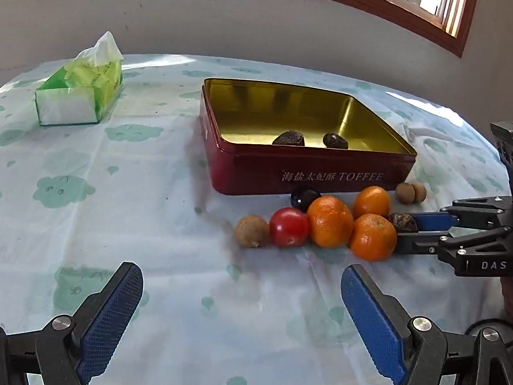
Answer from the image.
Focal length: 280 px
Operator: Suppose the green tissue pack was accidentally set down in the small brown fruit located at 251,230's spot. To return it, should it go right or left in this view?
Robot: left
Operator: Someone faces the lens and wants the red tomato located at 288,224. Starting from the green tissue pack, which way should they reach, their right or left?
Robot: left
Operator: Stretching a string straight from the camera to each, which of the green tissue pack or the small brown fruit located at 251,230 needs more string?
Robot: the green tissue pack
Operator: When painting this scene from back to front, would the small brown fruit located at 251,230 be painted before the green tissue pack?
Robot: no
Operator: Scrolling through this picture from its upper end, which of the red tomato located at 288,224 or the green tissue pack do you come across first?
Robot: the green tissue pack
